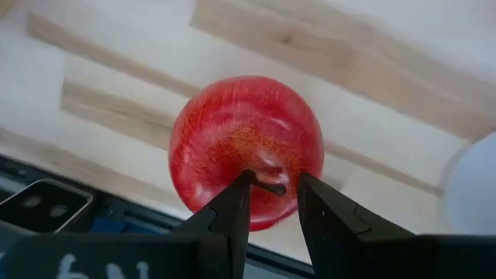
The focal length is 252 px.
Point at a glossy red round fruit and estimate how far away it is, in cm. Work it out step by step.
Location: (247, 143)
Endpoints: (174, 126), (320, 174)
Apparent size = √((320 - 174)² + (174 - 126)²) = 154 px
Actual size ≈ 6.8 cm
Depth = focal length × actual size / apparent size = 252 × 6.8 / 154 = 11.1 cm
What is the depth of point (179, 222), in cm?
20.8
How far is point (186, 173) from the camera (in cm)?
10.7
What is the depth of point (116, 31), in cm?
15.7
